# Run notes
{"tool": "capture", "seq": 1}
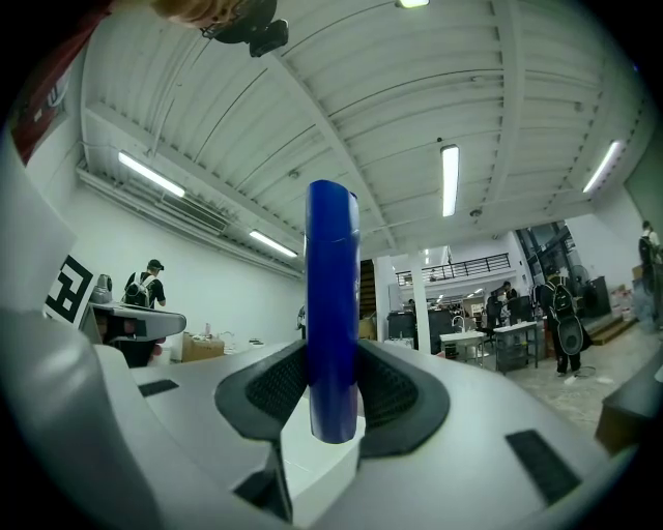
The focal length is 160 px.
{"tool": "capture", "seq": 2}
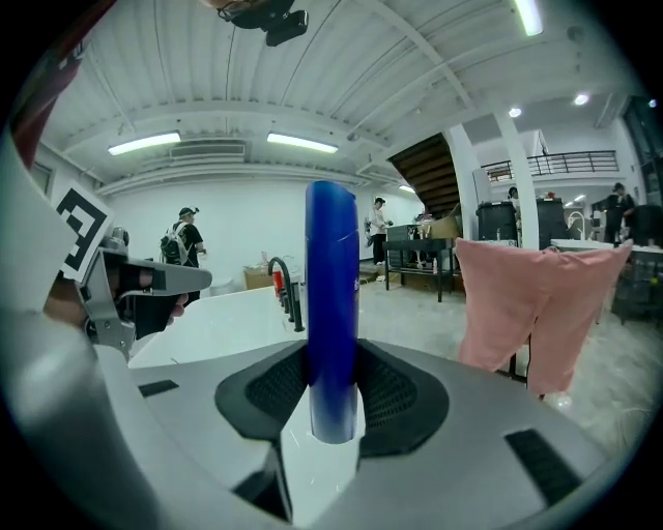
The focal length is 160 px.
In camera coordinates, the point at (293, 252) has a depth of 3.55 m.
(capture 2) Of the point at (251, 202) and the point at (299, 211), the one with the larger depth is the point at (299, 211).
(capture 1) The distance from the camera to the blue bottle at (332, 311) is 0.10 m.
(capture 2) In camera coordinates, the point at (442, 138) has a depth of 2.13 m.
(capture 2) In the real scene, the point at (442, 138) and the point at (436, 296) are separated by 2.93 m, point to point.
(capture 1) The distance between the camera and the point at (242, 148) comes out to 1.49 m.
